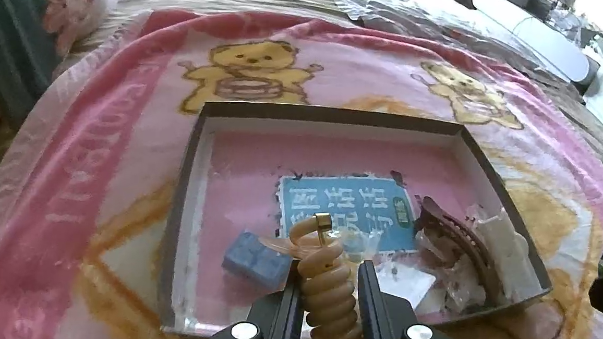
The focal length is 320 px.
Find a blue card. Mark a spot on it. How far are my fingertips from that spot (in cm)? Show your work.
Where the fingertips would meet: at (329, 278), depth ≈ 13.1 cm
Blue card: at (361, 202), depth ≈ 28.9 cm
Ahead = object depth - fingertip depth = 28.9 - 13.1 = 15.8 cm
Right of the fingertips ≈ 2.8 cm
Down from the fingertips ≈ -2.8 cm
Total distance = √(ahead² + right² + down²) = √(15.8² + 2.8² + (-2.8)²) = 16.3 cm
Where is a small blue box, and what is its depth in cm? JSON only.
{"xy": [248, 258], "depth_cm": 20.6}
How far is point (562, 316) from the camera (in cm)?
24.5
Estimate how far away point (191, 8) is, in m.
0.600
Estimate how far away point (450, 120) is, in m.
0.438
